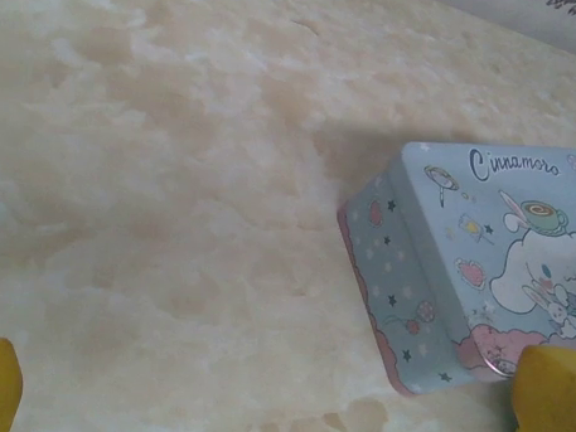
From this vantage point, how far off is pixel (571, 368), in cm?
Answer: Maybe 8.3 cm.
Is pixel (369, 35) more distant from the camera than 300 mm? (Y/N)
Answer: Y
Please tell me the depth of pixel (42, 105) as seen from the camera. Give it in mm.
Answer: 275 mm.
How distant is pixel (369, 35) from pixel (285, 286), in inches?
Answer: Estimated: 10.6 in.
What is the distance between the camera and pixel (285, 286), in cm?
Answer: Approximately 29.0 cm.
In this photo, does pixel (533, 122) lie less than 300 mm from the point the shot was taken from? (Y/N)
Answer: N
